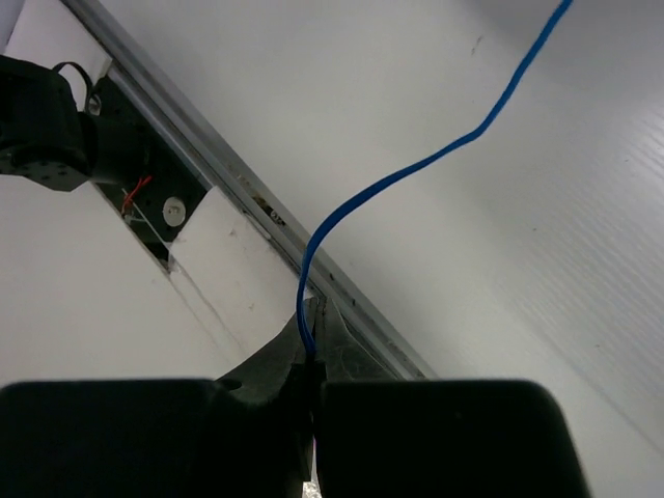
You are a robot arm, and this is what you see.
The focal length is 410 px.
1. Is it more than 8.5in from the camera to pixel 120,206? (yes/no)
Yes.
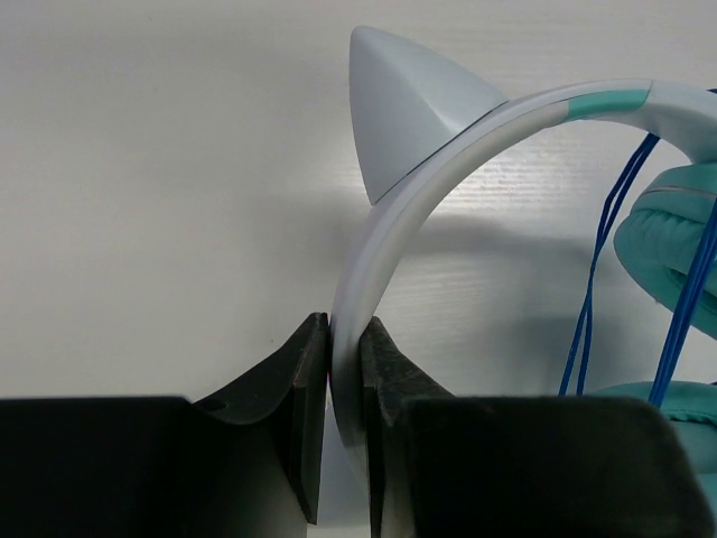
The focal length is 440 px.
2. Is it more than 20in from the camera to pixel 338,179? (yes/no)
No.
